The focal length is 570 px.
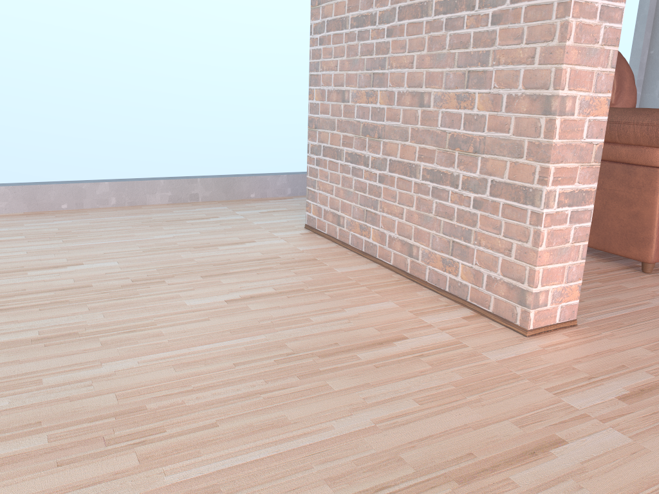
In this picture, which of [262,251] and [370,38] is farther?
[262,251]

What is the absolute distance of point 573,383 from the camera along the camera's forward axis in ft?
4.42

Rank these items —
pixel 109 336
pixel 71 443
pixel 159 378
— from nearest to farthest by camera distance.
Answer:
1. pixel 71 443
2. pixel 159 378
3. pixel 109 336

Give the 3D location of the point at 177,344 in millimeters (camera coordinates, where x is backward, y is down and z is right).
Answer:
(-1478, 252, -394)

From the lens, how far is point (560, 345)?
5.08 feet

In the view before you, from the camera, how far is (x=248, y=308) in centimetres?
174

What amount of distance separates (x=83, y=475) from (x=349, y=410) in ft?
1.69

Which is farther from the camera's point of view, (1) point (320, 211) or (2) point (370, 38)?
(1) point (320, 211)

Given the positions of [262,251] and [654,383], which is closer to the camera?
[654,383]

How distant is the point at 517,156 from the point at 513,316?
46cm

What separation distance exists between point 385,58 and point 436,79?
0.31 m

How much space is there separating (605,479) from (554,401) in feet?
0.87

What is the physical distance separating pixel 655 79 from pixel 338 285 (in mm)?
4301

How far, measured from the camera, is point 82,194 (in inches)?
119

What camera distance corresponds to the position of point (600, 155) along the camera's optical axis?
1.56 metres

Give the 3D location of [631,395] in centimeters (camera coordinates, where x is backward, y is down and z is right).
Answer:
(-130, 34, 69)

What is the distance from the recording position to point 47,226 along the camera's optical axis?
8.71 ft

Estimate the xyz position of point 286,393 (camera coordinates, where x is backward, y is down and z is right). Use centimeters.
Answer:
(-126, 32, -9)

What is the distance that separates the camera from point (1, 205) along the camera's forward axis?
9.39ft

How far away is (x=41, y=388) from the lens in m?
1.24

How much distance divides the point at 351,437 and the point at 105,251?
1.55 metres

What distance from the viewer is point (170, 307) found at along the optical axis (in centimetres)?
172

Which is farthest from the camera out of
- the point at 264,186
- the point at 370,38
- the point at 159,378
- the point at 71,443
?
the point at 264,186
